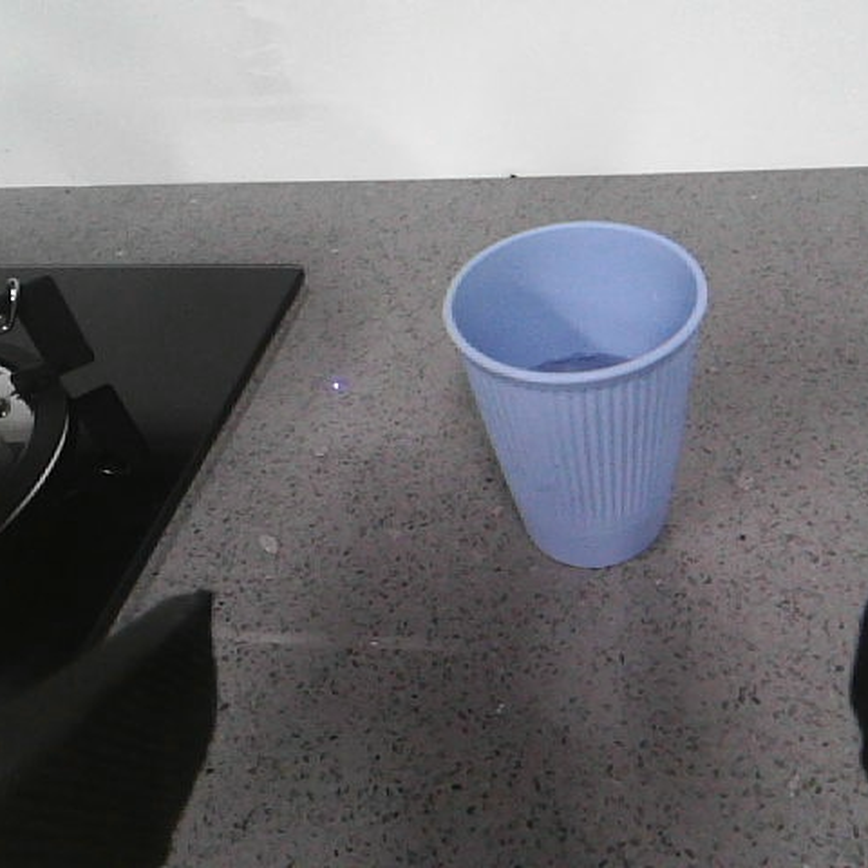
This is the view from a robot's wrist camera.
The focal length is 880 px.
[request] Tell me how far into the scene the light blue cup at pixel (570, 317) sits, measured from the camera.
(A) 60 cm
(B) 32 cm
(C) 111 cm
[reply] B
[request] For alignment with the light blue cup at pixel (570, 317), is a rightward move of the end effector required?
(A) No
(B) Yes
[reply] B
